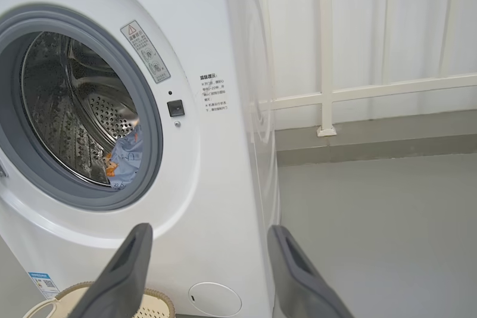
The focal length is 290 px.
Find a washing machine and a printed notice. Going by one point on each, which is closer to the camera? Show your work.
Washing machine: pixel (70, 123), depth ≈ 71.8 cm
Printed notice: pixel (139, 40), depth ≈ 37.3 cm
Comparison: 37.3 < 71.8
Answer: printed notice
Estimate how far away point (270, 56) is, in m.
1.012
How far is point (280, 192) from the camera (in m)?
1.029
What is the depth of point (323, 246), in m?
0.743
